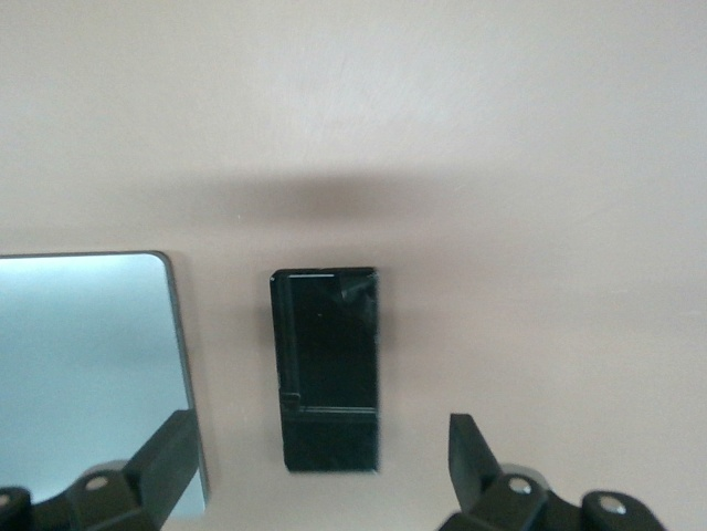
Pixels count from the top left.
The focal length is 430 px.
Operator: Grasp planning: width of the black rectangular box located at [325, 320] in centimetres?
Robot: 7.0
